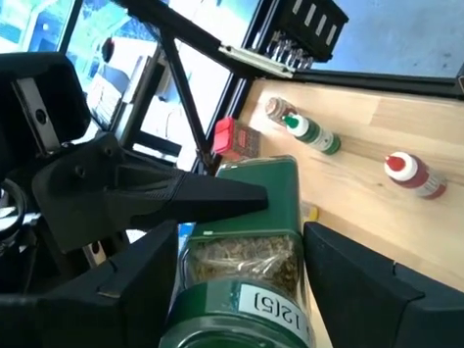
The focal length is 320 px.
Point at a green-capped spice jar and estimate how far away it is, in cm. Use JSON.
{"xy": [232, 315], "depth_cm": 7.9}
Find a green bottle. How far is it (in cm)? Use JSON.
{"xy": [306, 130], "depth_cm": 44.6}
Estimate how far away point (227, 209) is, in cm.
12.1
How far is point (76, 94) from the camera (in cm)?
14.7
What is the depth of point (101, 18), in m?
2.806
